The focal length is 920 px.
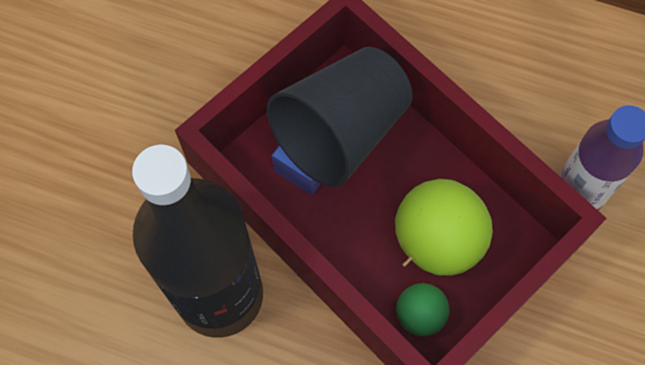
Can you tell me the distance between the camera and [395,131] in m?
0.844

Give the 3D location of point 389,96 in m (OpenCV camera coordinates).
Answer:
(0.054, -0.069, 0.746)

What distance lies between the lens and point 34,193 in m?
0.829

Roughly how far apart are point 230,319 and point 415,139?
0.801 ft

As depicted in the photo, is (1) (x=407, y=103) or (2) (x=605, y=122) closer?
(2) (x=605, y=122)

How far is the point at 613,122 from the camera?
0.686 metres

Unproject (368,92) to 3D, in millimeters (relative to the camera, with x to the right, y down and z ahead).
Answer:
(37, -72, 734)

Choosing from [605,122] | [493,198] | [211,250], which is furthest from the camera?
[493,198]

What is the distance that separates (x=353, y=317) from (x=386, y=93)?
0.182m

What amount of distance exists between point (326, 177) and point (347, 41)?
0.159 meters

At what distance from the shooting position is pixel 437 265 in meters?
0.744

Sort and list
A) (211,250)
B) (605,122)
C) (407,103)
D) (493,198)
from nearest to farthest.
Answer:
(211,250) → (605,122) → (407,103) → (493,198)

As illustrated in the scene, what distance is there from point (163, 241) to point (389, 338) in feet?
0.705

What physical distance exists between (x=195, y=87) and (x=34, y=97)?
5.95 inches

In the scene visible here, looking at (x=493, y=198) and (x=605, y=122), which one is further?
(x=493, y=198)

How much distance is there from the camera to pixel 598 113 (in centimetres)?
85.3

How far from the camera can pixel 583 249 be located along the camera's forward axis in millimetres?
808

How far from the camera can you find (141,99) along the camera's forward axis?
0.860 m

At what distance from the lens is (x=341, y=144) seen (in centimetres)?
71.0

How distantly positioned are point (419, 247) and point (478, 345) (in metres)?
0.091

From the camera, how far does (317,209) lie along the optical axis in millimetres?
819

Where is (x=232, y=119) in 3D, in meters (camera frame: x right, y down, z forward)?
(-0.079, -0.055, 0.806)
